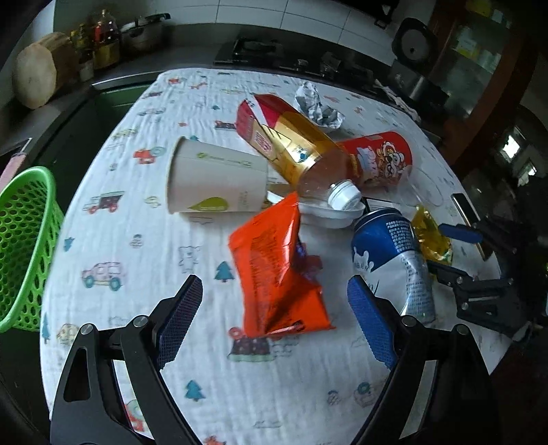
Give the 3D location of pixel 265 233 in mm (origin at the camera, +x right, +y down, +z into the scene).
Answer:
(-7, 9, 146)

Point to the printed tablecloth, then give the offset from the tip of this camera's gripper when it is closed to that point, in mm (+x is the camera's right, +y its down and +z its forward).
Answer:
(143,240), offset (-125, -17, 41)

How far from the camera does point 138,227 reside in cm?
17.6

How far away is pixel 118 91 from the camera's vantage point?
1.469ft

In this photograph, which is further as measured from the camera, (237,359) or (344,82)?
(344,82)

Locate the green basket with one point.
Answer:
(24, 246)

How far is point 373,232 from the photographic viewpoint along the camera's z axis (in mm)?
165

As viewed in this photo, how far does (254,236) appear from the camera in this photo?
15.5cm

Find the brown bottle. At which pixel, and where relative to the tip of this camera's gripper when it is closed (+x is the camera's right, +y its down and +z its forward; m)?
(301, 153), offset (0.024, -0.097, 0.056)

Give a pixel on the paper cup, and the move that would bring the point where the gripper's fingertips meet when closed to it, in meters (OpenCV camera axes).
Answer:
(212, 181), offset (-0.050, -0.067, 0.031)

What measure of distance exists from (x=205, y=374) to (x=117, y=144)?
12.27 inches

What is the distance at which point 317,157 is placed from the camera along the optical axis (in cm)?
18.2

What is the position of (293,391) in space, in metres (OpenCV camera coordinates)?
(0.014, 0.135, 0.128)

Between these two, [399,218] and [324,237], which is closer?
[399,218]

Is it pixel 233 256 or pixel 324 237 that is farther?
pixel 324 237

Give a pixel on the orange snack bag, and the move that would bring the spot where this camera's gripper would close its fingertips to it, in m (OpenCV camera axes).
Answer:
(277, 270), offset (0.001, -0.004, -0.001)

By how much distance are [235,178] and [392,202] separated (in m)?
0.20

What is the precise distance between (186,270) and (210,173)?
0.09 m

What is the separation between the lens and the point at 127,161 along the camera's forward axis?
0.715 feet

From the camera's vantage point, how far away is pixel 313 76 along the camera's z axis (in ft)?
2.02

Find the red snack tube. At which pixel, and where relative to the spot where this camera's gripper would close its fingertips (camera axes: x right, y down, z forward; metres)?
[380,157], offset (0.122, -0.109, 0.088)

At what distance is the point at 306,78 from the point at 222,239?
24.65 inches

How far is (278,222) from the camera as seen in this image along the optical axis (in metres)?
0.14
